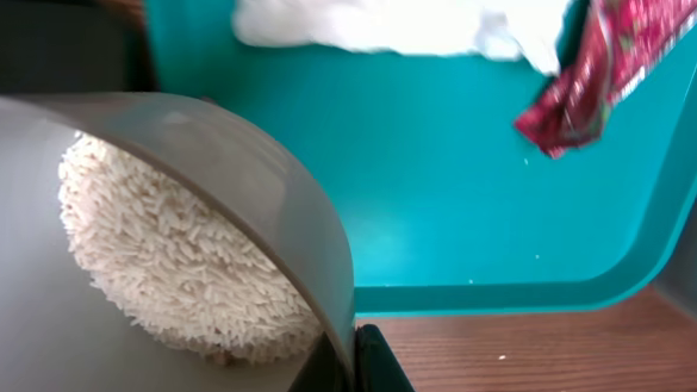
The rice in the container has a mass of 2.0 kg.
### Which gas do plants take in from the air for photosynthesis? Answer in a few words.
Carbon dioxide

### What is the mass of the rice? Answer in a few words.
2.0 kg

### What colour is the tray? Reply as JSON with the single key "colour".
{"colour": "teal"}

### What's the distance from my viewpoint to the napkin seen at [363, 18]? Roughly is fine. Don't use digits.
one hundred seventy-five millimetres

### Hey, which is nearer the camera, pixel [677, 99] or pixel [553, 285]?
pixel [677, 99]

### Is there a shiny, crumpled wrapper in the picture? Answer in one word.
Yes

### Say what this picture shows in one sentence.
A pale, rounded container with white rice grains inside is seen close up, beside a teal tray holding a crumpled white item and a shiny red wrapper on a wooden surface.

